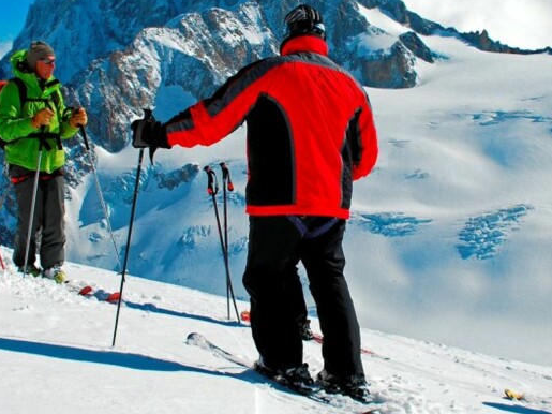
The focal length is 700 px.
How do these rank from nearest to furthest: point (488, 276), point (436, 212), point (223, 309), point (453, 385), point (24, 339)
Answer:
1. point (24, 339)
2. point (453, 385)
3. point (223, 309)
4. point (488, 276)
5. point (436, 212)

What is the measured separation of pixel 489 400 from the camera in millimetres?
4981

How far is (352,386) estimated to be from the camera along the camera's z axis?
3.88 metres

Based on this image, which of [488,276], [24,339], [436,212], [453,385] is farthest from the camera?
[436,212]

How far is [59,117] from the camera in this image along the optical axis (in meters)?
7.39

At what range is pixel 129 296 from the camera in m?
7.58

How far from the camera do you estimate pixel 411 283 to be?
68.6 m

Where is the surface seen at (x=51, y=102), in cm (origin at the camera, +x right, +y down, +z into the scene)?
(-226, -107, 736)

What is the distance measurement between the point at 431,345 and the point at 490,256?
60633 mm

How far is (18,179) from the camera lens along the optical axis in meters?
7.54

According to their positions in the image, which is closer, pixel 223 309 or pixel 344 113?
pixel 344 113

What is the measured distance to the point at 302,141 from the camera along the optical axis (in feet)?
13.1

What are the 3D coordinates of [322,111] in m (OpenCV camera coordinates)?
(0.27, -0.56, 4.05)

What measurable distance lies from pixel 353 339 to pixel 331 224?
666 mm

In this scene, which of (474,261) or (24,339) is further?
(474,261)

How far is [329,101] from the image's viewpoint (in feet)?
13.4

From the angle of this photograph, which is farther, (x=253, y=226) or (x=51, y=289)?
(x=51, y=289)

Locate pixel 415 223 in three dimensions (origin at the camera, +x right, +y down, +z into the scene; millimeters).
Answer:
(15509, 1854, 76971)

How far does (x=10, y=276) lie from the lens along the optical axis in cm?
623

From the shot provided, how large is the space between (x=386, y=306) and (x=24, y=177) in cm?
6153

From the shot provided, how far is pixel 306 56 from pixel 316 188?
2.70 ft

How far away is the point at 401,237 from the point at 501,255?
12.3 metres

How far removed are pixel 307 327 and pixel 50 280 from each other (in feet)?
8.87
